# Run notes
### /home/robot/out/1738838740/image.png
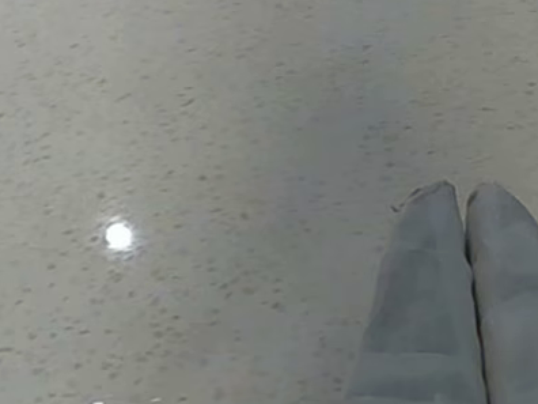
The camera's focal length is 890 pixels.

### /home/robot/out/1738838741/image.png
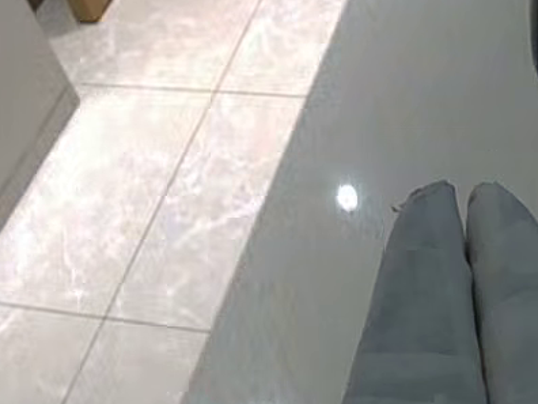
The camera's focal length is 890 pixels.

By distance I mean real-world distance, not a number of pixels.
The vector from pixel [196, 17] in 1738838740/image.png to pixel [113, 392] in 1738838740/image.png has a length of 235 mm.
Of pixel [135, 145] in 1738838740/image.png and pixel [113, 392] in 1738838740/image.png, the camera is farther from pixel [135, 145] in 1738838740/image.png.
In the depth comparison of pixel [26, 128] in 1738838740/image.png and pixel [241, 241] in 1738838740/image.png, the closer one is pixel [241, 241] in 1738838740/image.png.
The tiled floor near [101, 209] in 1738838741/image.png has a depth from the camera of 1896 mm.
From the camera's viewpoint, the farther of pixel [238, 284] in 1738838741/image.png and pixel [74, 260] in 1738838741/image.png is pixel [74, 260] in 1738838741/image.png.
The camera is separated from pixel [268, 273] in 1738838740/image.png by 363 mm.
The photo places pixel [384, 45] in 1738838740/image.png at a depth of 462 mm.
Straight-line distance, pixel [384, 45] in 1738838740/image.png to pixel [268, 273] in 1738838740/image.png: 160 mm.
